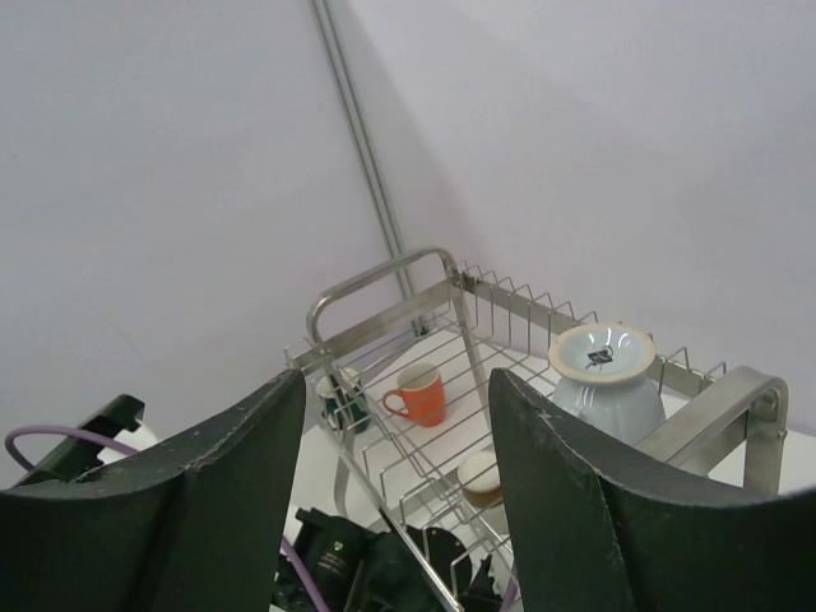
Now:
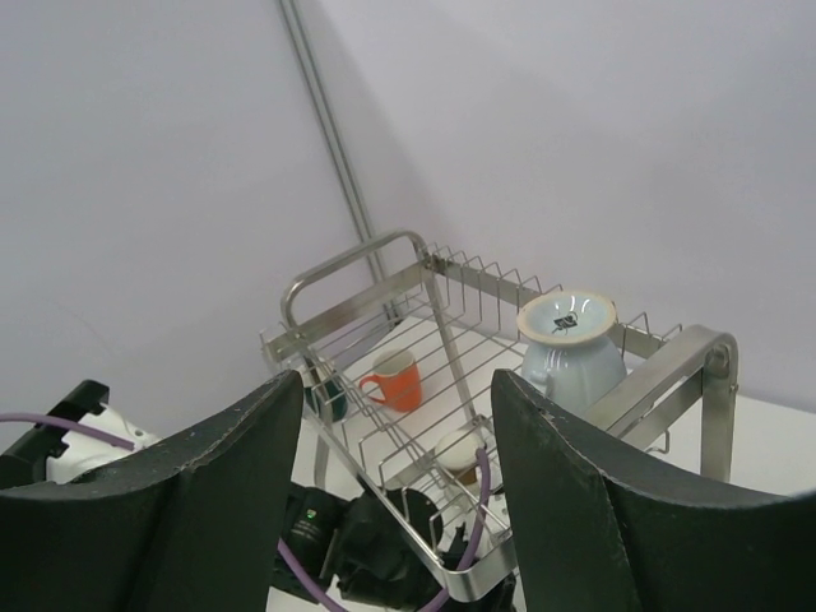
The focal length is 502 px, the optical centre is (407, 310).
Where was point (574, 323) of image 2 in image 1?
[609, 358]
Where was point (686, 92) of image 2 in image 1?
[733, 111]
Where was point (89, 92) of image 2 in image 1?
[130, 103]
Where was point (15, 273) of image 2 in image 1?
[53, 278]
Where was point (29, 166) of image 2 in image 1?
[71, 174]
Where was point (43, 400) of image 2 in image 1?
[75, 403]
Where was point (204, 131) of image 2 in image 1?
[239, 142]
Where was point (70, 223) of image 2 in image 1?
[107, 230]
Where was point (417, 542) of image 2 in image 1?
[437, 584]
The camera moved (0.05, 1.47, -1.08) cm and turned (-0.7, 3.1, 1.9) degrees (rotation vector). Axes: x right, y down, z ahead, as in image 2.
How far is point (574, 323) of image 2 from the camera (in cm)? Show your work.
Same point in image 1: (609, 358)
Lens distortion: small
Corrected for the turn = (609, 358) rotated by (0.7, -3.1, -1.9) degrees = (579, 345)
Disparity in y = 345 - 323 = 22 px
Pixels from centre = 345 - 310 = 35 px
Depth = (focal length * move down - pixels from centre * move ahead) / disparity = (502 * 1.47 - 35 * (-1.08)) / 22 = (737.94 - (-37.8)) / 22 = 775.74 / 22 = 35.3 cm
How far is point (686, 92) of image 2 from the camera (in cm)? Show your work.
Same point in image 1: (733, 111)
Lens distortion: small
Corrected for the turn = (733, 111) rotated by (0.7, -3.1, -1.9) degrees = (691, 100)
Disparity in y = 100 - 92 = 8 px, too small to triangulate
Estimated depth ~ 60.9 cm
